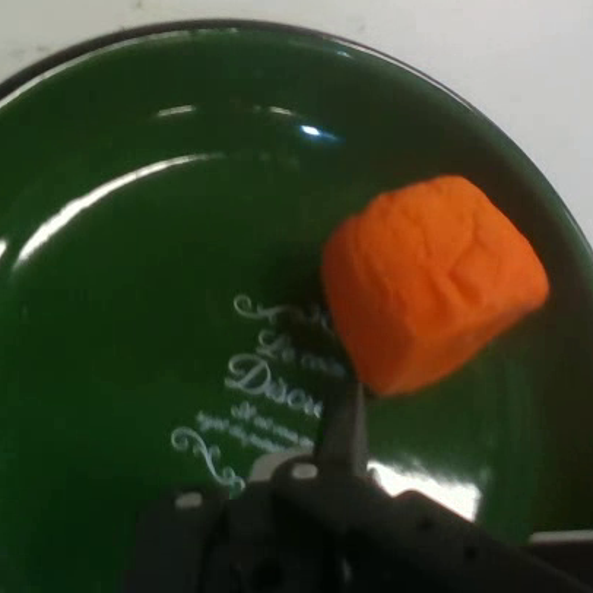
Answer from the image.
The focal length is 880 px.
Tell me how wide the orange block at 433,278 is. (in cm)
Something like 6.4 cm.
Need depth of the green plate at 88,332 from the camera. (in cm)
Depth: 25.9 cm.
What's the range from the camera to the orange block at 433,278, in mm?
Close to 257 mm.
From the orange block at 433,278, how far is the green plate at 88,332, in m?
It's about 0.102 m.
